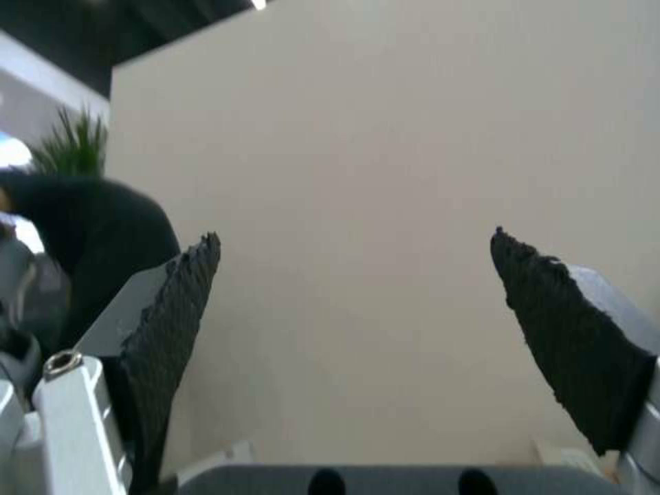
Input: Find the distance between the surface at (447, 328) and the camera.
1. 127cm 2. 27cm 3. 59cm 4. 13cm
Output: 1
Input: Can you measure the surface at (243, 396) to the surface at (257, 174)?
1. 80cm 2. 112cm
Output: 1
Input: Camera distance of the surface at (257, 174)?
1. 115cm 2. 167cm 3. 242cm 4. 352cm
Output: 2
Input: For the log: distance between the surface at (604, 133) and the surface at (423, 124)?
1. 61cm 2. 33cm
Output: 1
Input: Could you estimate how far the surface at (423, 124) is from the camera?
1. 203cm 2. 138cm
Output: 2
